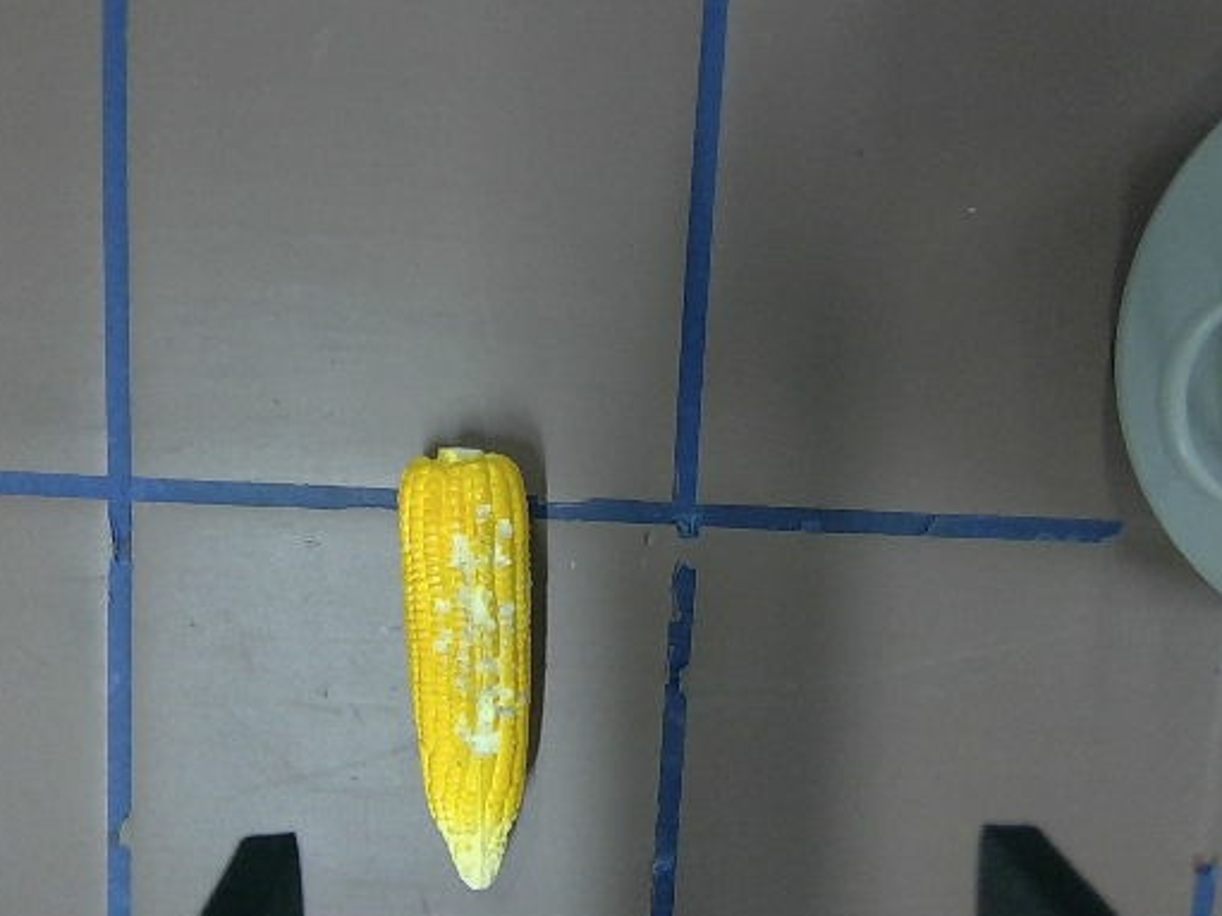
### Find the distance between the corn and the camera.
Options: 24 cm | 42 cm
42 cm

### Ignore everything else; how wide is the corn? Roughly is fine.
5 cm.

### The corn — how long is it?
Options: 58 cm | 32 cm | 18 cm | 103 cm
18 cm

